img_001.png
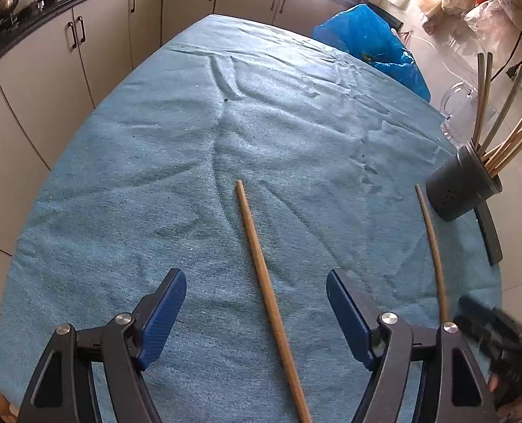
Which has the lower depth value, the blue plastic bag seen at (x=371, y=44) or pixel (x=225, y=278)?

Pixel (x=225, y=278)

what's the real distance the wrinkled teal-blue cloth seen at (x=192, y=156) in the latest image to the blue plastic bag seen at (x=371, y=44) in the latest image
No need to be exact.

77 centimeters

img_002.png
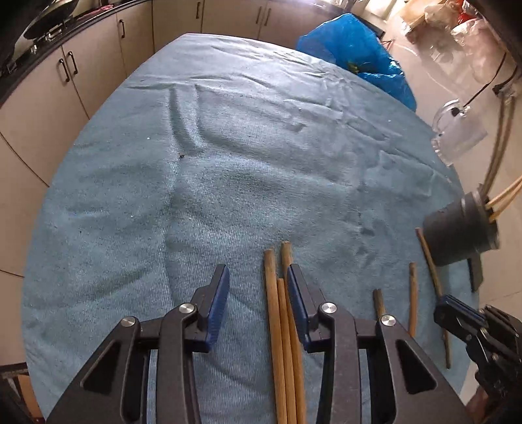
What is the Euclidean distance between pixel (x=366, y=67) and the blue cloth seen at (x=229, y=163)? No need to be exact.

70 centimeters

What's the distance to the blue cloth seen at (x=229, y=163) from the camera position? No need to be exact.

16 centimeters

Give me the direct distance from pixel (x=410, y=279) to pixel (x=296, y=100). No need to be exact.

25 centimeters

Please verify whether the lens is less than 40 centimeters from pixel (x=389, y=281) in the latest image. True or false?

True

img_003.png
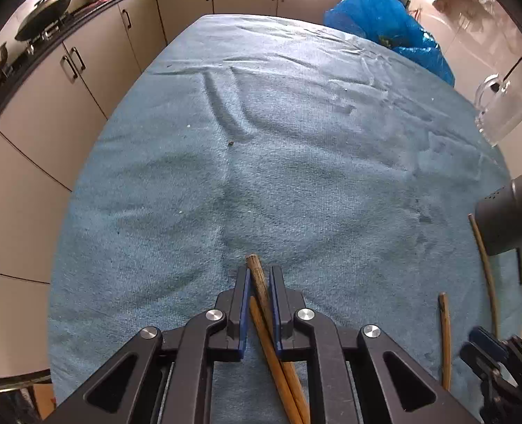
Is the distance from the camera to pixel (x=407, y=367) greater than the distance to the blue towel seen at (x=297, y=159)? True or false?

False

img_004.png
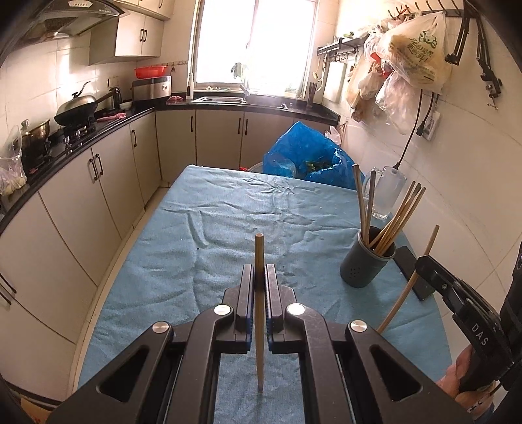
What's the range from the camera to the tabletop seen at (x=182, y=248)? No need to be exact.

37 centimeters

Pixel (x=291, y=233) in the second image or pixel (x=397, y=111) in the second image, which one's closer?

Pixel (x=291, y=233) in the second image

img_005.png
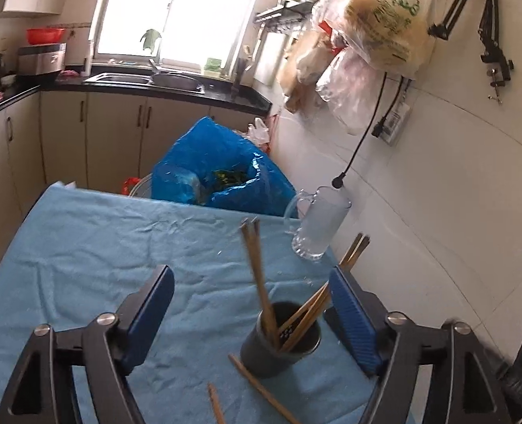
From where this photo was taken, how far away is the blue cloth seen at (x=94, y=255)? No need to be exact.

35 centimeters

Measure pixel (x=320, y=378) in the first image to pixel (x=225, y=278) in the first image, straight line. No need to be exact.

10 centimeters

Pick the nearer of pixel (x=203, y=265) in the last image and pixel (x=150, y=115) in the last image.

Pixel (x=203, y=265) in the last image

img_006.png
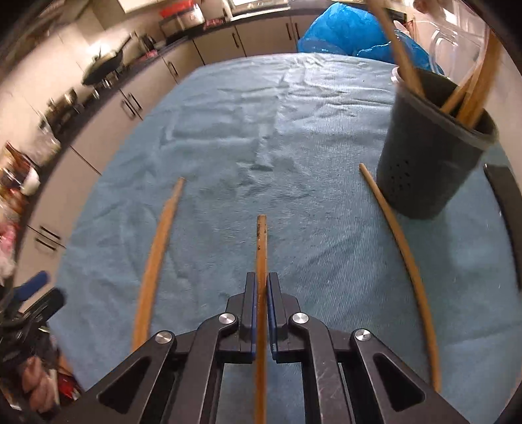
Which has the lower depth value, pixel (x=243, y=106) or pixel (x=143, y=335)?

Pixel (x=143, y=335)

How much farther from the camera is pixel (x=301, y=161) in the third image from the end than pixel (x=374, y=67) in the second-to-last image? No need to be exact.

38 centimeters

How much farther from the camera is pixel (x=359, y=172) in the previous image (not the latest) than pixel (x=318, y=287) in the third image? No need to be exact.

55 centimeters

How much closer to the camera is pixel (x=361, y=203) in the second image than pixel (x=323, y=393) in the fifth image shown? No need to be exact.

11 centimeters

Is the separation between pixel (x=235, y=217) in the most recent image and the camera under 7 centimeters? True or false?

False

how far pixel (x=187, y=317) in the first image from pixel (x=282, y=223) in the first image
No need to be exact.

10 centimeters

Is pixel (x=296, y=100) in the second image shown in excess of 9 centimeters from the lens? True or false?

True

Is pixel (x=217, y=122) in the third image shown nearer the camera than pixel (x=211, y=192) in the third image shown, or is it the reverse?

Pixel (x=211, y=192) in the third image shown

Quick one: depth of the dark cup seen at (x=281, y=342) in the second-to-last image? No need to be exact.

29 centimeters

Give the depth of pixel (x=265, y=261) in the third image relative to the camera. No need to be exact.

13 centimeters

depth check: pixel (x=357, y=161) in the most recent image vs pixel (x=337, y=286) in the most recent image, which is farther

Pixel (x=357, y=161) in the most recent image

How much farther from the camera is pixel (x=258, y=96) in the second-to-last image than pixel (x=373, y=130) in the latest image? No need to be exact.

136 centimeters

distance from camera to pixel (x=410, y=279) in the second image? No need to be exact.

16 centimeters

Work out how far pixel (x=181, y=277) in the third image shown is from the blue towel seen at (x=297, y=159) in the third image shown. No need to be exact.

12 centimeters

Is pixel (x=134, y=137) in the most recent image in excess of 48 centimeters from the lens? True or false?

False

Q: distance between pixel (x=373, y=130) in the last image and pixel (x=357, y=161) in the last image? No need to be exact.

6 centimeters

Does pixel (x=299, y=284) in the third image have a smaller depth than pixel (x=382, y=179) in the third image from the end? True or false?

True

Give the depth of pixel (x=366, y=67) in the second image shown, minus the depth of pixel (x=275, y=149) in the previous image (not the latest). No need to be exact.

-76 centimeters

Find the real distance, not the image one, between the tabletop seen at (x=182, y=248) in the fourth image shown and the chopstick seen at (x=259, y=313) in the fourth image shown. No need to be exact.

29 centimeters

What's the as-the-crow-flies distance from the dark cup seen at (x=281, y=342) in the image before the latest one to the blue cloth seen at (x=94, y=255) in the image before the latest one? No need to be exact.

33 centimeters

